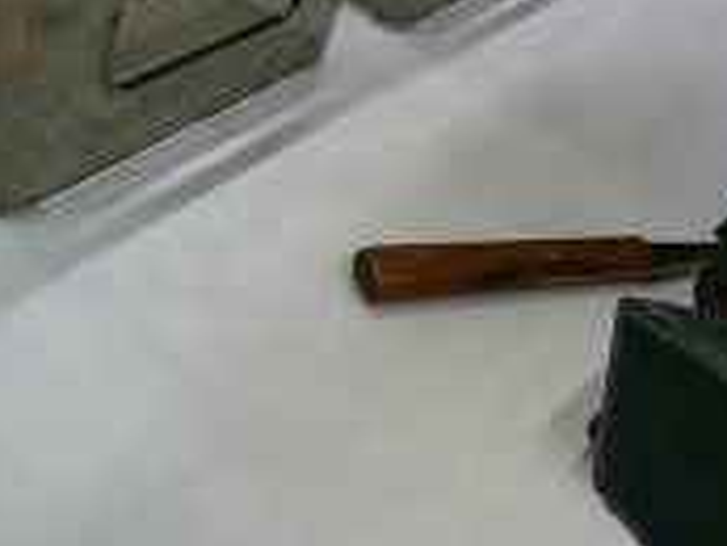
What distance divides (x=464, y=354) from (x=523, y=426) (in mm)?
25

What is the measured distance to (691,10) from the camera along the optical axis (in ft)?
1.484

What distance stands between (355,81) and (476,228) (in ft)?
0.254

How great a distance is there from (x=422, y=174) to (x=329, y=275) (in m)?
0.063

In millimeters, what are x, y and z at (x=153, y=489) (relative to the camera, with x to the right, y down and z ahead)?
(-49, 50, 206)

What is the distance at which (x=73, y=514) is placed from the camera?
0.196m

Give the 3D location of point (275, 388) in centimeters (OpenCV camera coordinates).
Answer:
(-2.4, 3.0, 23.7)

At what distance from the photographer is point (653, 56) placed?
0.412 metres

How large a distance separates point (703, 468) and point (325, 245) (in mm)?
200

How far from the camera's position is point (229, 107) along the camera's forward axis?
12.07 inches

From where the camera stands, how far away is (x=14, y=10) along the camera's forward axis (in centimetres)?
19.9

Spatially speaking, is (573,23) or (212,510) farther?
(573,23)

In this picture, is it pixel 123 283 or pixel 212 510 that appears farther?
pixel 123 283

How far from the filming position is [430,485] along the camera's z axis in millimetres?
232

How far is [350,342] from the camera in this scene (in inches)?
10.03

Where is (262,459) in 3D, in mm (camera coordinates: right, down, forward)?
(-25, 46, 221)

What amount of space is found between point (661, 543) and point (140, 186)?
0.212 m

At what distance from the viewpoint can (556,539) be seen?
0.232 meters

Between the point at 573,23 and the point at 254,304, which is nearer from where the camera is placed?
the point at 254,304

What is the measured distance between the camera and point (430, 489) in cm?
23.1

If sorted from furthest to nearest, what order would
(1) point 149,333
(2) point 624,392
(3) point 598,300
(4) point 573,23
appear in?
1. (4) point 573,23
2. (3) point 598,300
3. (1) point 149,333
4. (2) point 624,392

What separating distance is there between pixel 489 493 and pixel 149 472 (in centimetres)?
8.5

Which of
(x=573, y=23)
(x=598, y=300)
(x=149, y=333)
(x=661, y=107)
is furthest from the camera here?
(x=573, y=23)
